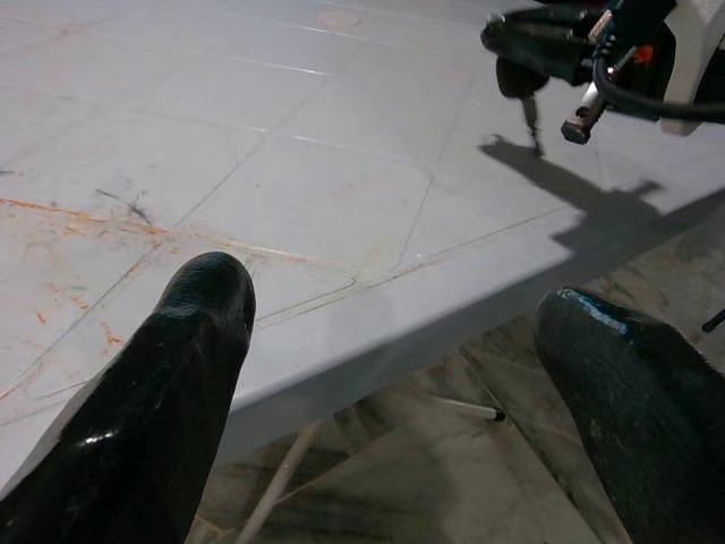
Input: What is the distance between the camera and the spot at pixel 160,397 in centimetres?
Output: 6.1
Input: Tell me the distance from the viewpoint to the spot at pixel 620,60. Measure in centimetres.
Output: 21.0
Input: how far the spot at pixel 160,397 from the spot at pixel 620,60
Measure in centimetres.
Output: 23.6
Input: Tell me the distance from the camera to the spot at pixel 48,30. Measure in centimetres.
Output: 38.8
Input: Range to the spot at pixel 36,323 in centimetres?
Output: 18.5
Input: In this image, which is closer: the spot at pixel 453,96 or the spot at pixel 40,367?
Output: spot at pixel 40,367
